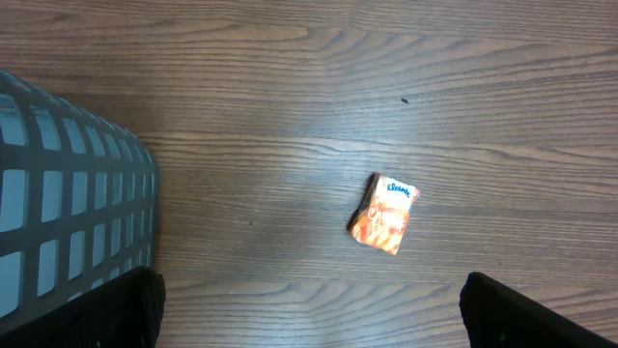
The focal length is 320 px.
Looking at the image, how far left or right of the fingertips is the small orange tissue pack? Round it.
7 centimetres to the right

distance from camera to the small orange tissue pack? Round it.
32 centimetres

